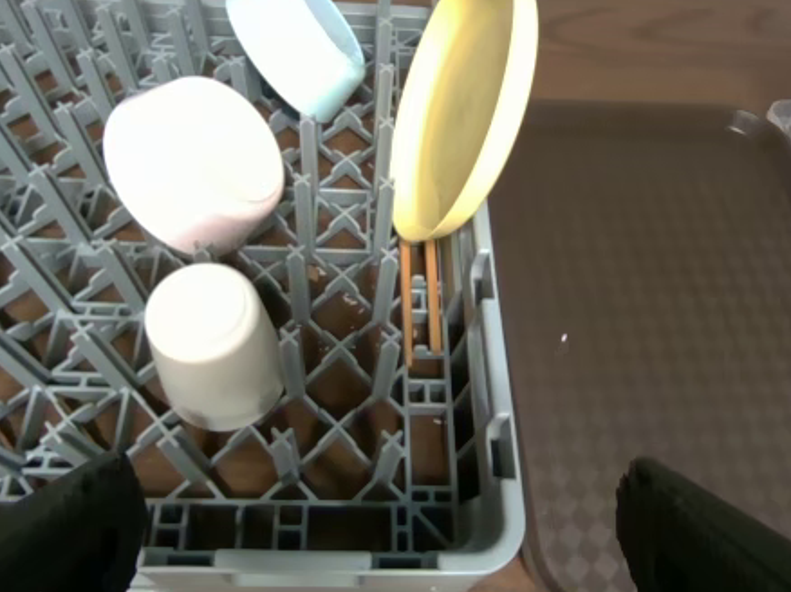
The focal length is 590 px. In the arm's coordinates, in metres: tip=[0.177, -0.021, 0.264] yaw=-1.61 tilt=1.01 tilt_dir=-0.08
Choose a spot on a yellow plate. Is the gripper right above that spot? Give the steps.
Yellow plate: pixel (474, 65)
Where the gripper would land: (344, 580)
Gap right in the picture ~ 0.073 m
Gap up in the picture ~ 0.308 m
Picture right, in the arm's axes = (cos(yaw), sin(yaw)) = (cos(-1.61), sin(-1.61)) = (-0.039, -0.999)
Picture up, in the arm's axes = (-sin(yaw), cos(yaw)) = (0.999, -0.039)
Move = gap right * picture right + gap up * picture up = 0.073 * (-0.039, -0.999) + 0.308 * (0.999, -0.039) = (0.305, -0.085) m
Target = tip + move = (0.177, -0.021) + (0.305, -0.085) = (0.482, -0.106) m
Distance to move = sqrt(0.305**2 + (-0.085)**2) = 0.317 m
Lined up (within 0.02 m)? 0.317 >= 0.02, so no
